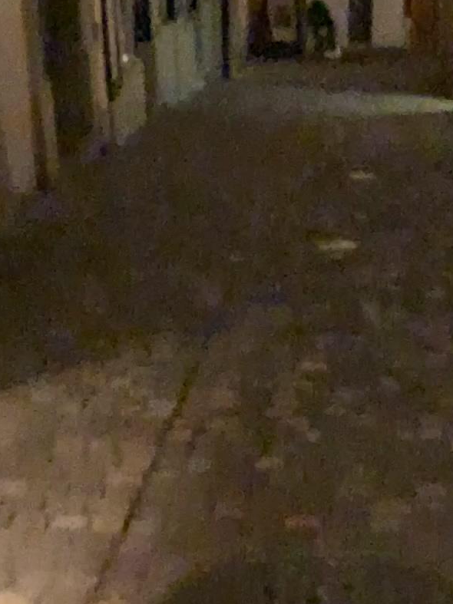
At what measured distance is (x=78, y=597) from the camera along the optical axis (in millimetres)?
2617

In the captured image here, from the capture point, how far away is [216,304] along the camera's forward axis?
477 cm

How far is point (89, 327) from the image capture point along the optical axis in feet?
14.9

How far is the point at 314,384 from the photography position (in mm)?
3894

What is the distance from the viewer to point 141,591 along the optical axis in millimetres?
2646

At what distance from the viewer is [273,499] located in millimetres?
3085

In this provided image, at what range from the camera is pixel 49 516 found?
118 inches
